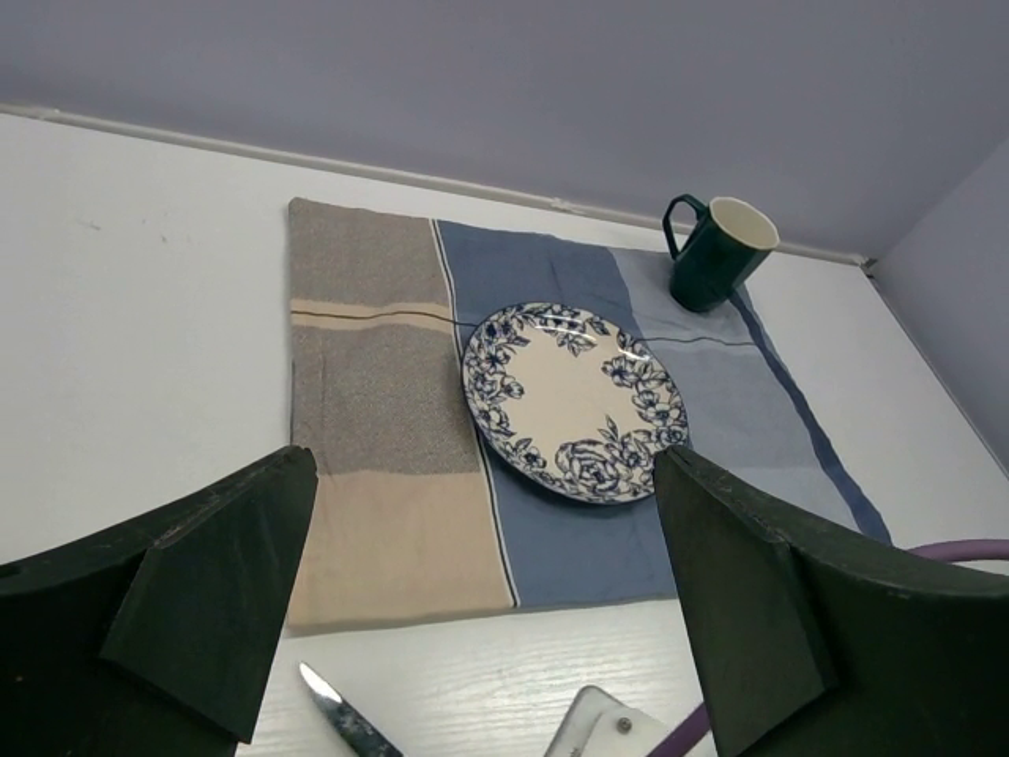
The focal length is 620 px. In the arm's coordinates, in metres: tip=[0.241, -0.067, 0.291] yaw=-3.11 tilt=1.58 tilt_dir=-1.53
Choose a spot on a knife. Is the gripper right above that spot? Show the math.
Knife: pixel (338, 716)
Going straight down, the gripper lands at: (347, 712)
Offset right in the image: about -0.005 m
Offset up in the image: about -0.002 m
Image right, in the arm's axes = (cos(yaw), sin(yaw)) = (cos(-3.11), sin(-3.11)) = (-1.000, -0.032)
Image up, in the arm's axes = (-sin(yaw), cos(yaw)) = (0.032, -1.000)
Move = offset right * image right + offset up * image up = -0.005 * (-1.000, -0.032) + (-0.002) * (0.032, -1.000) = (0.005, 0.002) m
Goal = tip + move = (0.241, -0.067) + (0.005, 0.002) = (0.246, -0.065) m
Length of the move = sqrt(0.005^2 + 0.002^2) = 0.005 m
Lined up (within 0.02 m)? 0.005 < 0.02, so yes
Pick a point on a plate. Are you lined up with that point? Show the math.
Plate: pixel (573, 401)
Going straight down, the gripper lands at: (347, 712)
Offset right in the image: about 0.157 m
Offset up in the image: about 0.263 m
Image right, in the arm's axes = (cos(yaw), sin(yaw)) = (cos(-3.11), sin(-3.11)) = (-1.000, -0.032)
Image up, in the arm's axes = (-sin(yaw), cos(yaw)) = (0.032, -1.000)
Move = offset right * image right + offset up * image up = 0.157 * (-1.000, -0.032) + 0.263 * (0.032, -1.000) = (-0.149, -0.268) m
Goal = tip + move = (0.241, -0.067) + (-0.149, -0.268) = (0.092, -0.335) m
Length of the move = sqrt((-0.149)^2 + (-0.268)^2) = 0.307 m
Lined up (within 0.02 m)? 0.307 >= 0.02, so no
